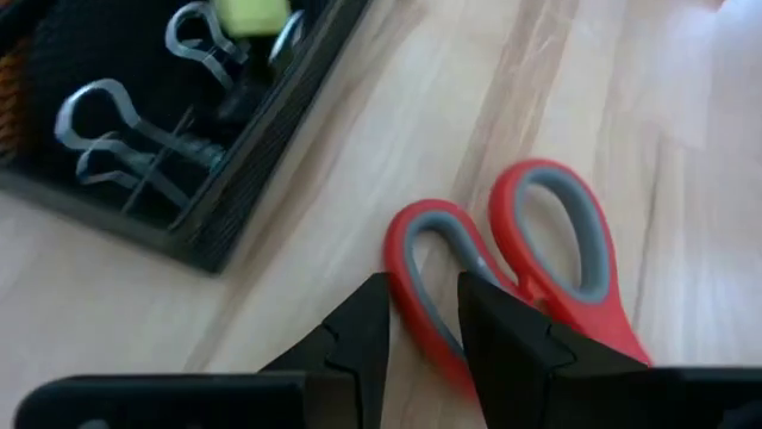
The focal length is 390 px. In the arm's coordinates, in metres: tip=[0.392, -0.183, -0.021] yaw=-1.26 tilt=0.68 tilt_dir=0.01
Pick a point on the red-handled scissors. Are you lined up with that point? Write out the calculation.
Red-handled scissors: at (560, 250)
Spot straight below the gripper: (419, 286)
Offset right in the image ≈ 0.038 m
Offset up in the image ≈ 0.009 m
Image right, in the arm's axes = (cos(yaw), sin(yaw)) = (cos(-1.26), sin(-1.26)) = (0.306, -0.952)
Image up, in the arm's axes = (-sin(yaw), cos(yaw)) = (0.952, 0.306)
Move = offset right × image right + offset up × image up = 0.038 × (0.306, -0.952) + 0.009 × (0.952, 0.306) = (0.020, -0.033) m
Goal = tip + move = (0.392, -0.183) + (0.020, -0.033) = (0.412, -0.216) m
Distance to move = √(0.020² + (-0.033)²) = 0.039 m
Lined up (within 0.02 m)? 0.039 ≥ 0.02, so no
